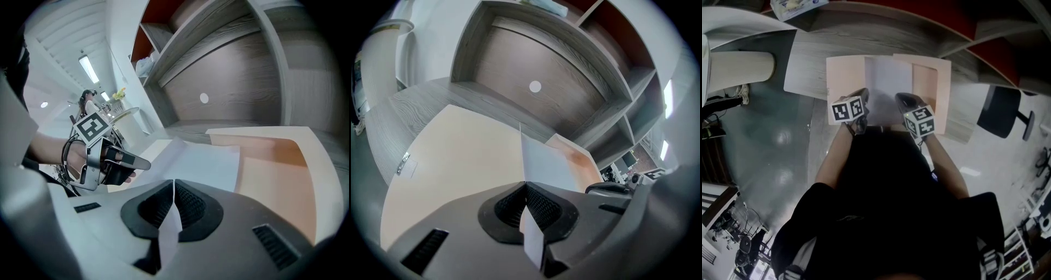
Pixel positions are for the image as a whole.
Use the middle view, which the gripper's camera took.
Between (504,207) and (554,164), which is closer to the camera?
(504,207)

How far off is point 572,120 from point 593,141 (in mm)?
149

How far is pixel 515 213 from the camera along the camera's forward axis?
3.07 inches

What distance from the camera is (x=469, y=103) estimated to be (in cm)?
20.6

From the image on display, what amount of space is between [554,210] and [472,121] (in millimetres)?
207

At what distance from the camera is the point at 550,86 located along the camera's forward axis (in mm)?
303

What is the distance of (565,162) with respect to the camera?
0.835 feet

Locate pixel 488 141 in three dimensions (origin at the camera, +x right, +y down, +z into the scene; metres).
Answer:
(-0.074, 0.002, 0.158)

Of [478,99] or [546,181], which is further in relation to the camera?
[478,99]

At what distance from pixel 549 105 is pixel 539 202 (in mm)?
374

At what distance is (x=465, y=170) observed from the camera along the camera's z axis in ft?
0.345

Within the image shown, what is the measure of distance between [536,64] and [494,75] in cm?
19.2

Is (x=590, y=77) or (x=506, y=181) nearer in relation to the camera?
(x=506, y=181)

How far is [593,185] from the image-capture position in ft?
0.396

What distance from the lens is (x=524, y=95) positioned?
13.64 inches

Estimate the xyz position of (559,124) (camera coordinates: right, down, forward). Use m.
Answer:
(0.181, -0.081, 0.404)

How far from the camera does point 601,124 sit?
26.2 cm
